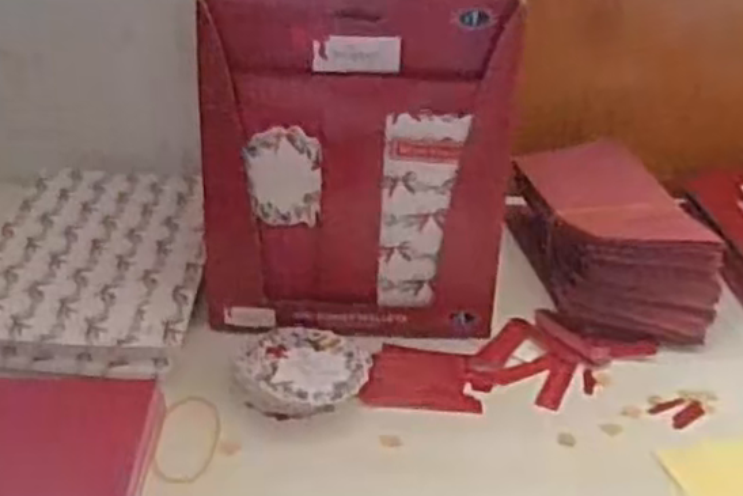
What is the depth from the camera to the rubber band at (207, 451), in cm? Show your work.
Opposite edges: (200, 395), (178, 485)
Physical size across the line of sight ≈ 5.5 cm
Size in the image = √((200 - 178)² + (485 - 395)²) = 93 px
Focal length ≈ 910 px
Depth = focal length · physical size / size in the image = 910 · 5.5 / 93 = 53.8 cm
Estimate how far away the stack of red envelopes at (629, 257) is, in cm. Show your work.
Opposite edges: (519, 244), (722, 244)
Physical size across the line of sight ≈ 16.0 cm
Size in the image = 722 - 519 = 203 px
Depth = focal length · physical size / size in the image = 910 · 16.0 / 203 = 71.7 cm
